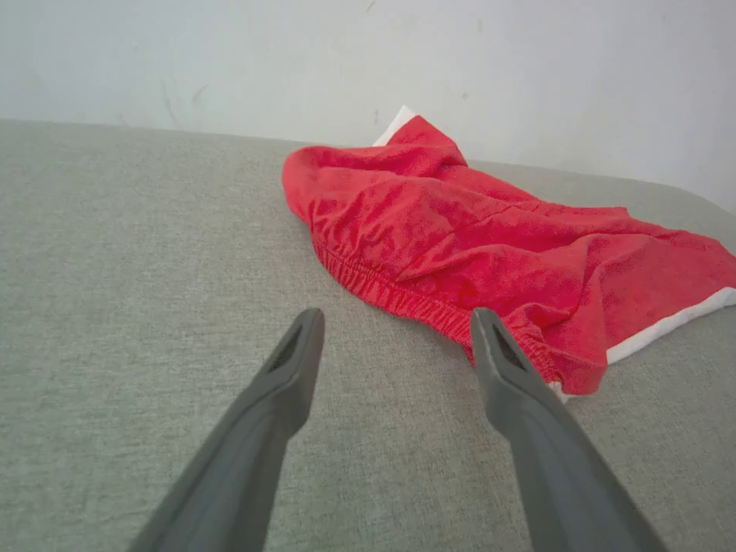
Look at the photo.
Comparing the spot at pixel (x=175, y=526) with the spot at pixel (x=710, y=284), the nearer to the camera is the spot at pixel (x=175, y=526).
The photo places the spot at pixel (x=713, y=316) at a depth of 253 millimeters.
The camera sees the spot at pixel (x=182, y=454) at a depth of 145 millimeters.
As far as I can tell, the spot at pixel (x=735, y=382) is 209 millimeters from the camera.
The camera is separated from the spot at pixel (x=382, y=274) by 196 millimeters.
In camera coordinates, the spot at pixel (x=44, y=351) has a depth of 165 millimeters.
